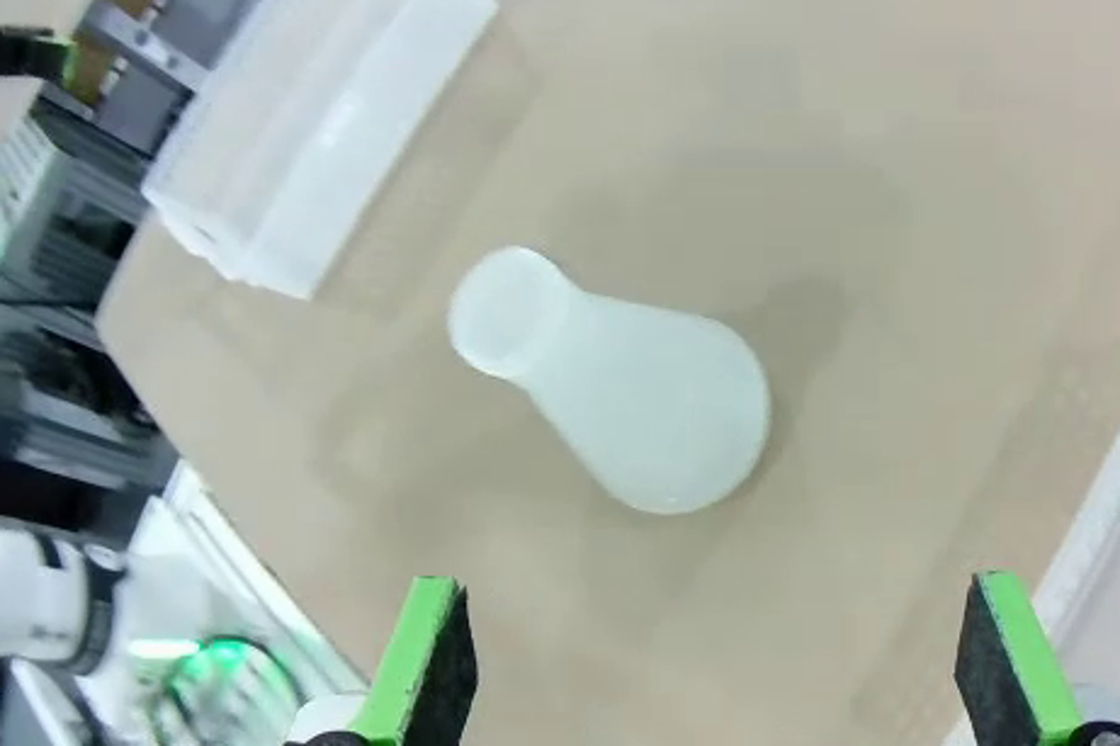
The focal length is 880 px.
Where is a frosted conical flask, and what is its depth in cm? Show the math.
Location: (654, 397)
Endpoints: (557, 428), (667, 308)
Span in the image = √((667 − 557)² + (428 − 308)²) = 163 px
Actual span ≈ 7.2 cm
Distance = focal length × actual span ÷ span in the image = 880 × 7.2 ÷ 163 = 38.9 cm
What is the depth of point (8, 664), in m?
2.129
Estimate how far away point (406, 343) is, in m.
0.556
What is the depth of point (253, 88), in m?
0.677
